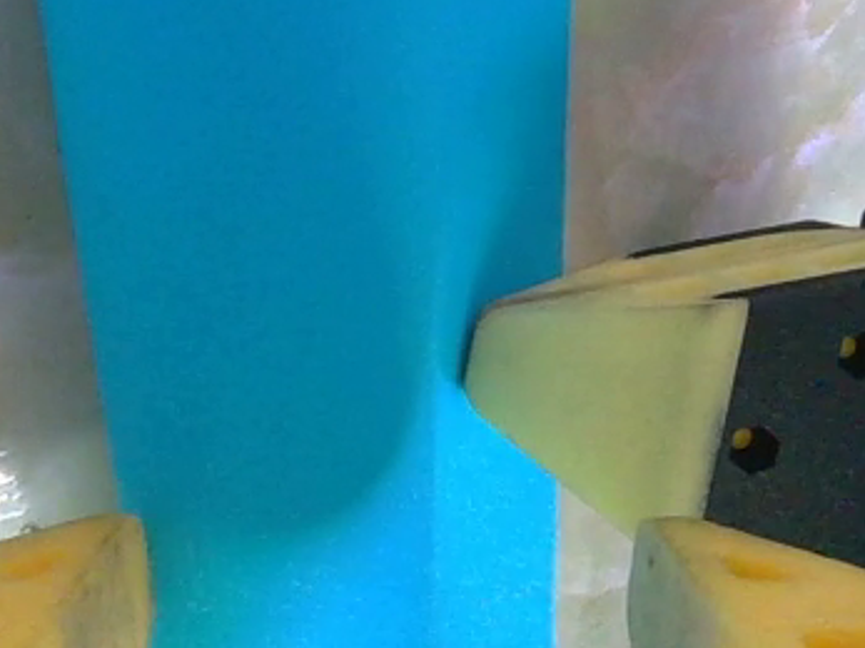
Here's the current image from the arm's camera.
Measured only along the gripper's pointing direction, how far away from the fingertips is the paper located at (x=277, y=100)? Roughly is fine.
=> Around 4 centimetres
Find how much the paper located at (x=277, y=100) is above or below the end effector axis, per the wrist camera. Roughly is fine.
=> 3 centimetres up
